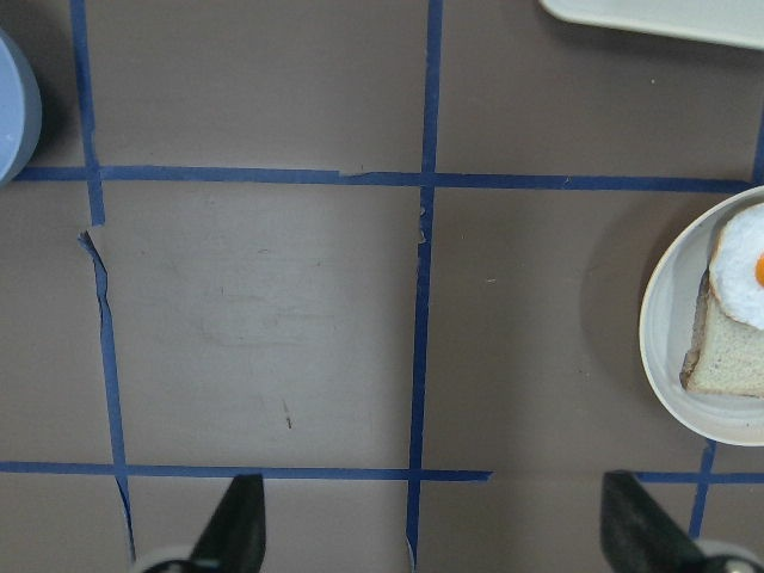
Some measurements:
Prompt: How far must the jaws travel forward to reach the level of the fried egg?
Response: around 23.8 cm

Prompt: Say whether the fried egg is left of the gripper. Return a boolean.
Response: false

